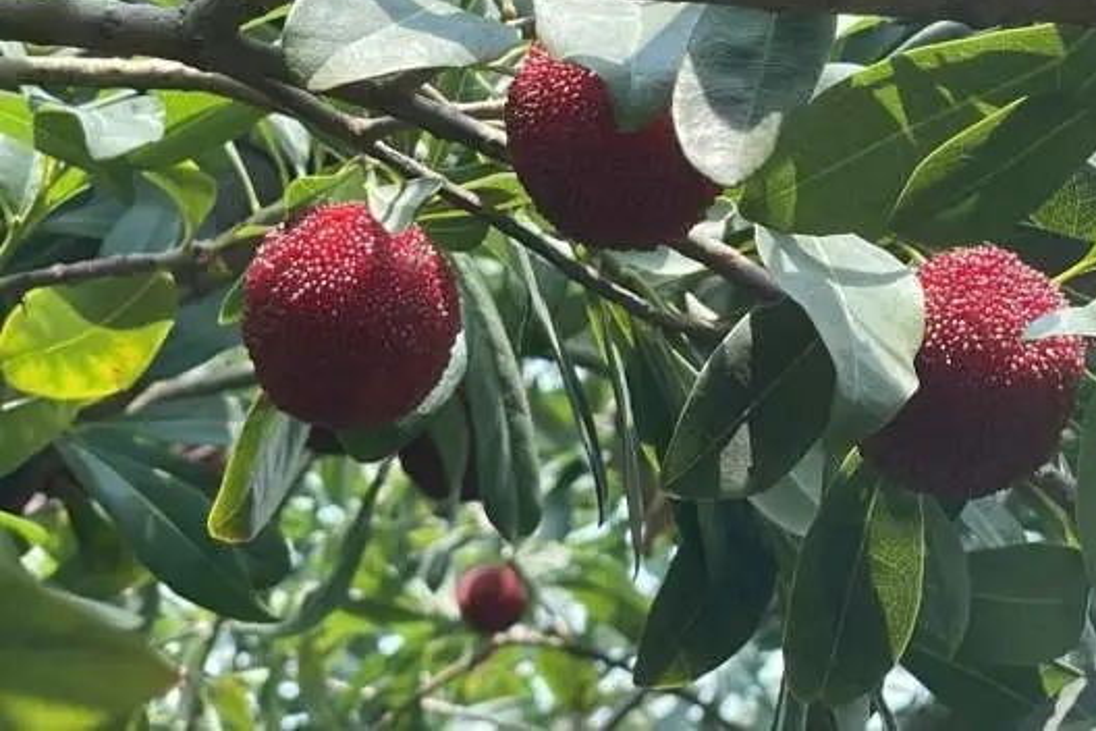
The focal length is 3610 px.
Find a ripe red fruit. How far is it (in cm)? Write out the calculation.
Location: (980, 378)
Endpoints: (949, 497), (1014, 254)
Apparent size = √((1014 - 949)² + (497 - 254)²) = 252 px
Physical size ≈ 3.0 cm
Depth = focal length · physical size / apparent size = 3610 · 3.0 / 252 = 43.0 cm
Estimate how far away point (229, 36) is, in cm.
43.0
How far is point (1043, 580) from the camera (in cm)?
47.9
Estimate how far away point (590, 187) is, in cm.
42.7
